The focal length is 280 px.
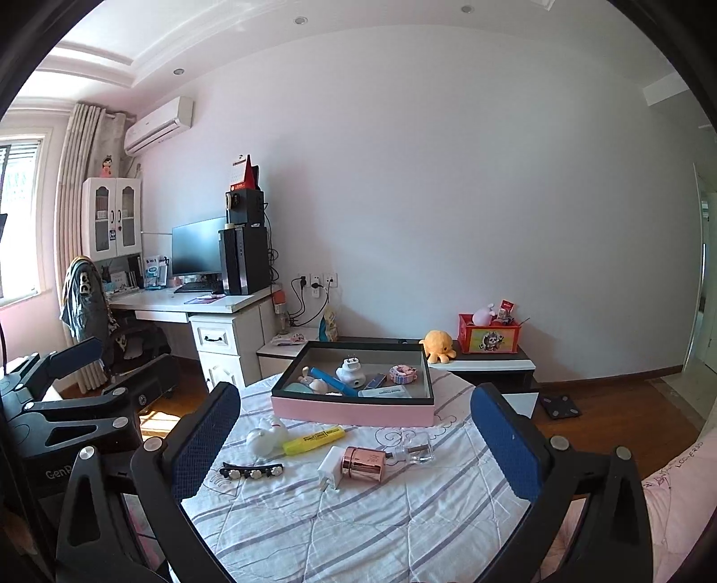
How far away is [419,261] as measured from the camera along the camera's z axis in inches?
60.37

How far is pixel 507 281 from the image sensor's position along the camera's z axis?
4.781ft

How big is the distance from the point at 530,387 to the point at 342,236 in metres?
1.354

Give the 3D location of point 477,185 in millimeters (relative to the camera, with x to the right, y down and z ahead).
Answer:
(713, -702, 1369)

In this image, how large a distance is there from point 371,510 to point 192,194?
2.201 m

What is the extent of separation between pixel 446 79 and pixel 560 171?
36.51 inches

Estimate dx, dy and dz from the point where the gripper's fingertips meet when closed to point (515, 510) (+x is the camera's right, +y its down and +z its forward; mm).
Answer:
(200, 215, 98)

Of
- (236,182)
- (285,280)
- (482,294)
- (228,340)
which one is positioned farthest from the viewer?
(285,280)

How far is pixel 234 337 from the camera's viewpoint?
1.249 meters

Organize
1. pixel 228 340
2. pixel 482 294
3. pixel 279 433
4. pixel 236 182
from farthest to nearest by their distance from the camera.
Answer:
pixel 482 294
pixel 236 182
pixel 228 340
pixel 279 433

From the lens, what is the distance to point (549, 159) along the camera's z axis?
1.219 metres

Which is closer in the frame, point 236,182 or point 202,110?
point 236,182

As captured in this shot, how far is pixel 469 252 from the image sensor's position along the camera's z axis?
1.466 meters

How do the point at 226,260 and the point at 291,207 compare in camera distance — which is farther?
the point at 291,207

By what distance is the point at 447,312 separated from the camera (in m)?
1.570

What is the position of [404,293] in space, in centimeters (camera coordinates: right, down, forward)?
(30.0, -8.3, 159.0)

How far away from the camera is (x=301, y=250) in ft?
5.396

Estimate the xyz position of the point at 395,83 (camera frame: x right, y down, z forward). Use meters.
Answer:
(0.262, -1.401, 1.294)

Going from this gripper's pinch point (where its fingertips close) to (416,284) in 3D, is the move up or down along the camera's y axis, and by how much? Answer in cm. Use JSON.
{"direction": "up", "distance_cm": 16.8}

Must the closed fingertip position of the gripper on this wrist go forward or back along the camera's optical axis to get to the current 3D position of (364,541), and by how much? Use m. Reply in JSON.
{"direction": "forward", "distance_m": 0.094}

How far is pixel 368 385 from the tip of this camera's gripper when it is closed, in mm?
430

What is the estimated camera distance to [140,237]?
1.915 meters

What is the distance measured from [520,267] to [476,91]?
1159 millimetres

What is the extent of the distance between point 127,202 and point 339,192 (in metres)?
1.947

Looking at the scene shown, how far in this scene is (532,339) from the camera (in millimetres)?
1500

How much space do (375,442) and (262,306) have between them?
1.237 meters
